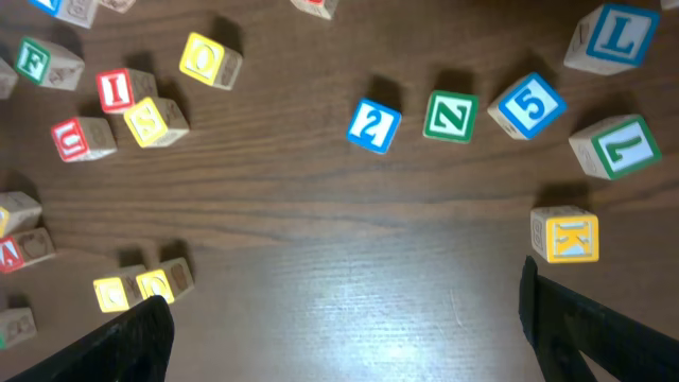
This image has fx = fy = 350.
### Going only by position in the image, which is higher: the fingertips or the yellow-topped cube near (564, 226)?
In the image, the yellow-topped cube near (564, 226) appears higher than the fingertips.

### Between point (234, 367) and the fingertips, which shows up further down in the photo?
In the photo, point (234, 367) appears further down.

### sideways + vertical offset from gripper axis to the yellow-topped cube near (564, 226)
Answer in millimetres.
In the gripper's own frame, pointing the fingers straight at the yellow-topped cube near (564, 226) calls for a shift of 147 mm to the right and 42 mm down.

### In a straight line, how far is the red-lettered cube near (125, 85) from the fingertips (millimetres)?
The fingertips are 263 mm from the red-lettered cube near (125, 85).

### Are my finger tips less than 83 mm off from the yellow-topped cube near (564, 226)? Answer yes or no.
No

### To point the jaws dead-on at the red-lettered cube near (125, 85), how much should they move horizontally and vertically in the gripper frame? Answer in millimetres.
To line the gripper up with the red-lettered cube near (125, 85) in its own frame, it should move 165 mm to the left and 34 mm up.

